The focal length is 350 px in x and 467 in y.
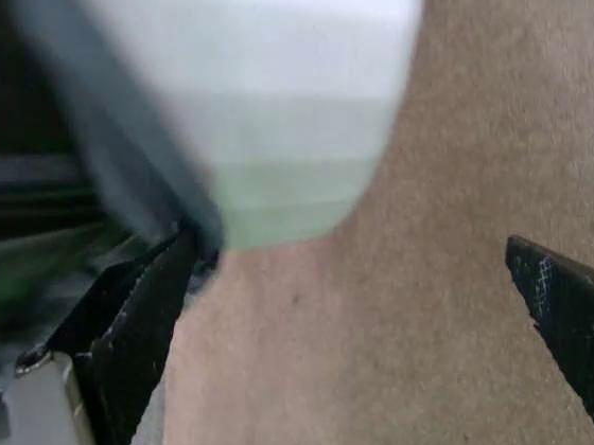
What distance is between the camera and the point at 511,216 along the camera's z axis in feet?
1.271

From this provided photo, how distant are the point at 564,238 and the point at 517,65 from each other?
0.182m

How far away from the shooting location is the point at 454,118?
0.466 metres

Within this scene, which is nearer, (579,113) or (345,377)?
(579,113)

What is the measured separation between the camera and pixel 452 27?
0.503m

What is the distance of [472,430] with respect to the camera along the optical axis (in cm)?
35.9

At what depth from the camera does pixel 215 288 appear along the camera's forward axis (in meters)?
0.717

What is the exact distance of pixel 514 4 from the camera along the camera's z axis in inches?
17.69

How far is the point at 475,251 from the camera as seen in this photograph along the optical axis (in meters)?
0.404

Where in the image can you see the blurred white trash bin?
(292,103)

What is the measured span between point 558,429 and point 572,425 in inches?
0.47

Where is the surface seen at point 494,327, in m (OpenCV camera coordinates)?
(0.219, 0.088, 0.370)

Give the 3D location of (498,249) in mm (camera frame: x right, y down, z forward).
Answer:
(232, 23, 389)

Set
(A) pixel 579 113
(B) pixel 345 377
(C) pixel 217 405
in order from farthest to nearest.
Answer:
(C) pixel 217 405 > (B) pixel 345 377 > (A) pixel 579 113

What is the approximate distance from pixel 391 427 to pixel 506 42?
1.321ft

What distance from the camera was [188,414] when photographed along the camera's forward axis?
67.1cm

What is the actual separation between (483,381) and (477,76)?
0.298 meters

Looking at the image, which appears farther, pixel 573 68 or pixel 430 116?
pixel 430 116
